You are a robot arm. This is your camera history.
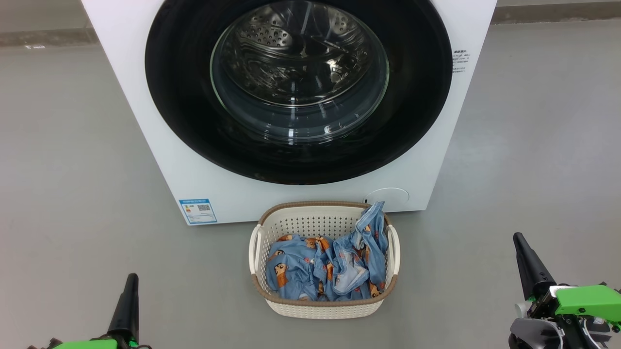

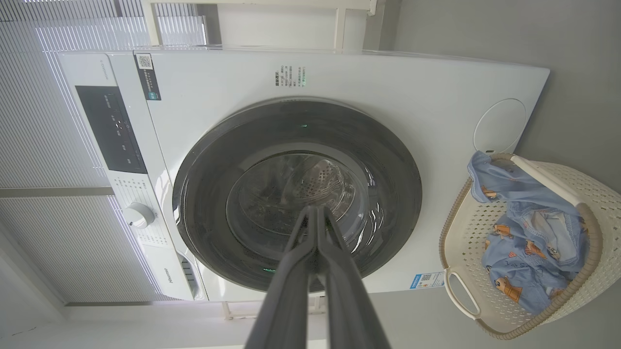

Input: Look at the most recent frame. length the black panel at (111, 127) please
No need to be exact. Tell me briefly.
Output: close to 150 mm
